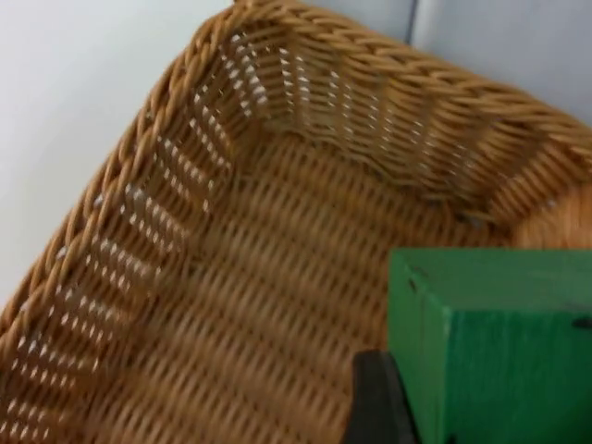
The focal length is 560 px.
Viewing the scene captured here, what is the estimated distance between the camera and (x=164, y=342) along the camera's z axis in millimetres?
258

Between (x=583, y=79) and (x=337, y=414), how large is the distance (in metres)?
0.182

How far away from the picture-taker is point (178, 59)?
9.68 inches

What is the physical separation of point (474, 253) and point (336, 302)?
0.142m

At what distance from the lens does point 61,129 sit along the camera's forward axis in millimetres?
315

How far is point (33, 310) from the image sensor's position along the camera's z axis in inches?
8.44

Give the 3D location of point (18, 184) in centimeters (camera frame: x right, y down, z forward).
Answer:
(-14.8, -2.9, 30.6)

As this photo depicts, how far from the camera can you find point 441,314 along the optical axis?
0.079m

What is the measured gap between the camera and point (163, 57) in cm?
32.6

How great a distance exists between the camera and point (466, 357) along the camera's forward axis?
76 mm

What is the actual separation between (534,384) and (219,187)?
21.8 centimetres

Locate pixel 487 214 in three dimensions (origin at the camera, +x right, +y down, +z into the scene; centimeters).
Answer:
(9.0, -1.1, 26.4)

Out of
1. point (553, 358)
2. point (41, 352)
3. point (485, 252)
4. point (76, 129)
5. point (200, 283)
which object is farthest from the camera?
point (76, 129)

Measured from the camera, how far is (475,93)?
9.08 inches

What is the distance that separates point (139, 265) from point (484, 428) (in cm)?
19.9

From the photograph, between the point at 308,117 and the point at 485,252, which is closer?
the point at 485,252

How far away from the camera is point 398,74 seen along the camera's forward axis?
23.9 centimetres

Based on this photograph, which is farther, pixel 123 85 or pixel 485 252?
pixel 123 85

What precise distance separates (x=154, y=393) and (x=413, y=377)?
0.603 feet

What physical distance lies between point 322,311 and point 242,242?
0.051 metres

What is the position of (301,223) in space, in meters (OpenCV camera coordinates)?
(0.003, -0.007, 0.273)

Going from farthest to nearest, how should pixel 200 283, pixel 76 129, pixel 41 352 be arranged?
pixel 76 129, pixel 200 283, pixel 41 352
